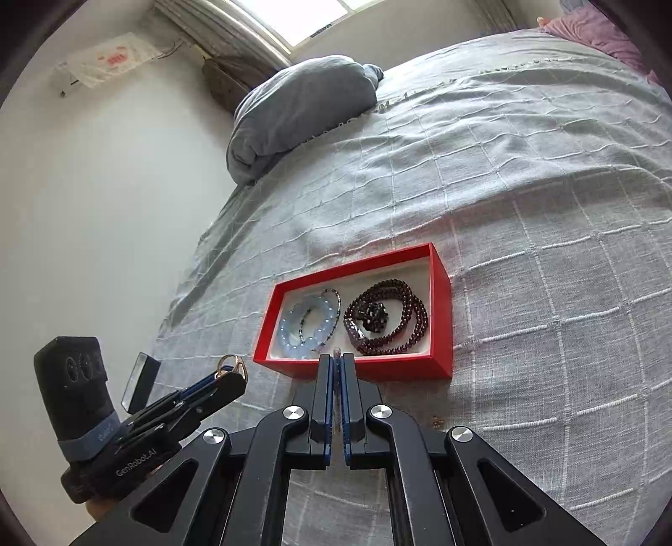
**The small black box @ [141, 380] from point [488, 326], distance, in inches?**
29.9 in.

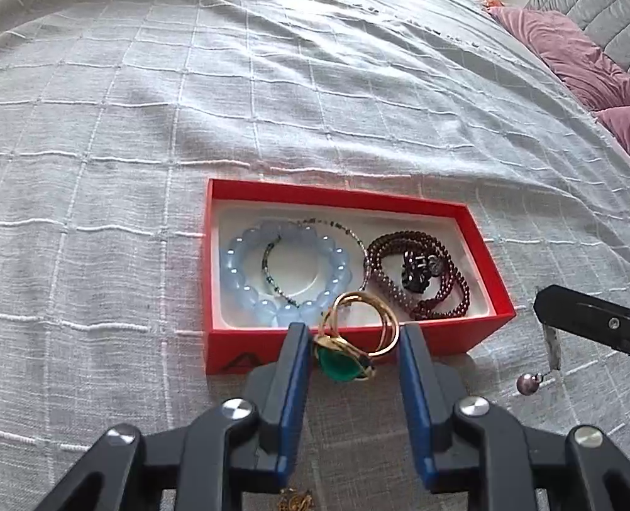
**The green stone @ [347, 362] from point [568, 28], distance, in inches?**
61.5 in.

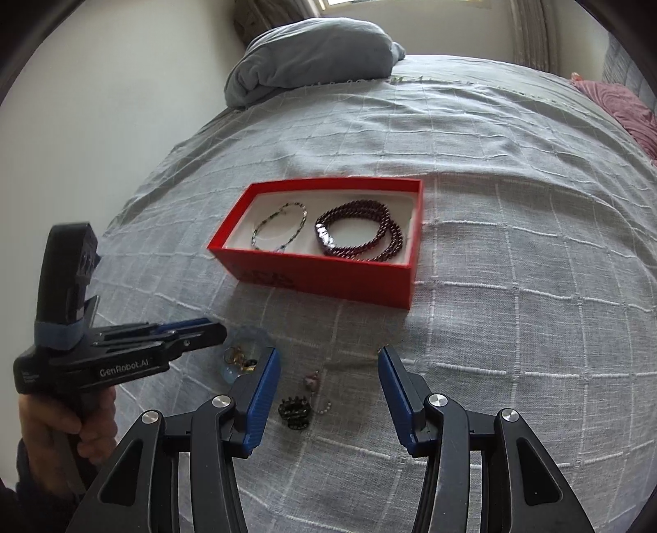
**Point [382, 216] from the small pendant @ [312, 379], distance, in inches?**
5.4 in.

